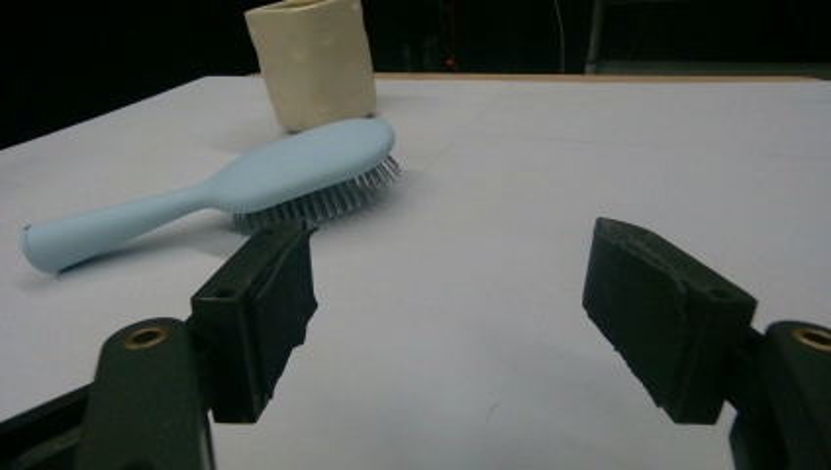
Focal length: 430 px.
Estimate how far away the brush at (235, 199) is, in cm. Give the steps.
Physical span ≈ 21.3 cm
Edge pixels: (32, 264), (389, 151)
Apparent span = √((389 - 32)² + (264 - 151)²) = 374 px
Depth = focal length · physical span / apparent span = 430 · 21.3 / 374 = 24.5 cm
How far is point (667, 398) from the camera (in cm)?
7.6
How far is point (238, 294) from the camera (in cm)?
6.8
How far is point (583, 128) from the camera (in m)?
0.333
